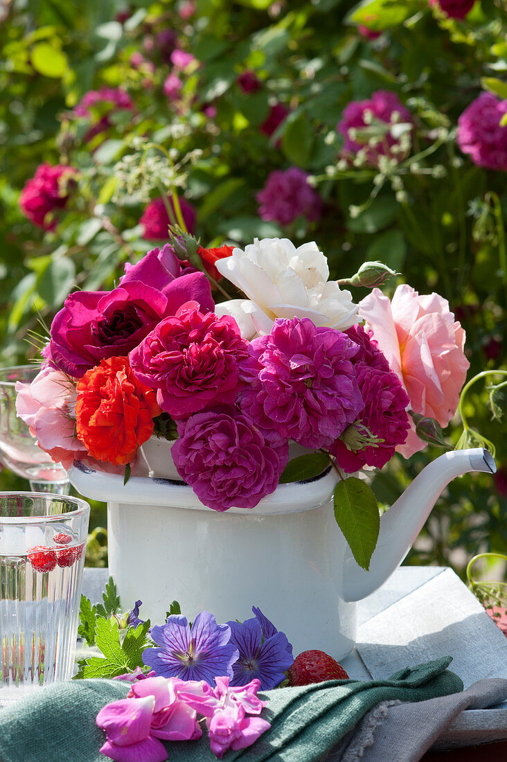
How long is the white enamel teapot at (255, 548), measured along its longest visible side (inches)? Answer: approx. 9 in
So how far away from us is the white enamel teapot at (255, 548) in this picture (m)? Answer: approx. 0.71 m
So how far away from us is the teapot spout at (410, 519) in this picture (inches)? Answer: approx. 30 in
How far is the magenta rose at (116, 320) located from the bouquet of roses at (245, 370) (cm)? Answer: approx. 8 cm
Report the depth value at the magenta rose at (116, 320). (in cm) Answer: approx. 70 cm
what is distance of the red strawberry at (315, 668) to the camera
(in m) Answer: approx. 0.67 m
